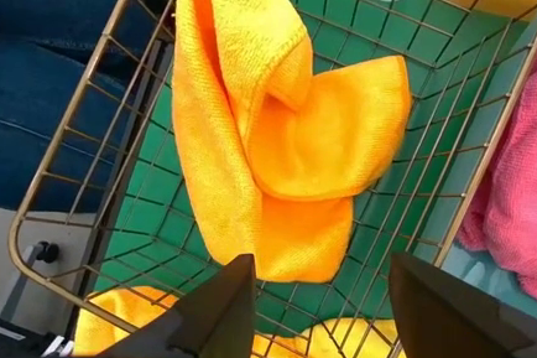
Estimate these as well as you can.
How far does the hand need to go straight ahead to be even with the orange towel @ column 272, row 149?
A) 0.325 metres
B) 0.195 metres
B
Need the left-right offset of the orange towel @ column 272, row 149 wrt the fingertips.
0.017 metres to the left
